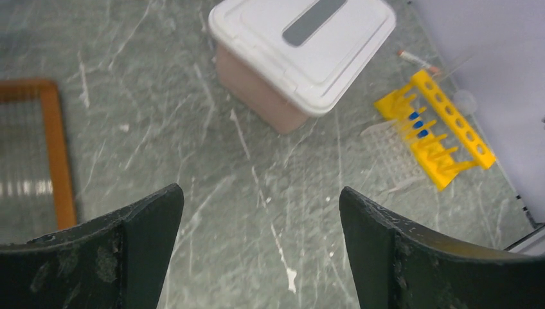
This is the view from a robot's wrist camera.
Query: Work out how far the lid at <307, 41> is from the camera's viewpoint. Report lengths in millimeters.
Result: ~405 mm
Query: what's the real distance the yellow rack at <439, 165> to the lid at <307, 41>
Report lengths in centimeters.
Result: ~40.9 cm
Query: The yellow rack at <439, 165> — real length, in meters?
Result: ~0.214 m
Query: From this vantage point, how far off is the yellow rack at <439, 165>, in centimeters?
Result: ~59.3 cm
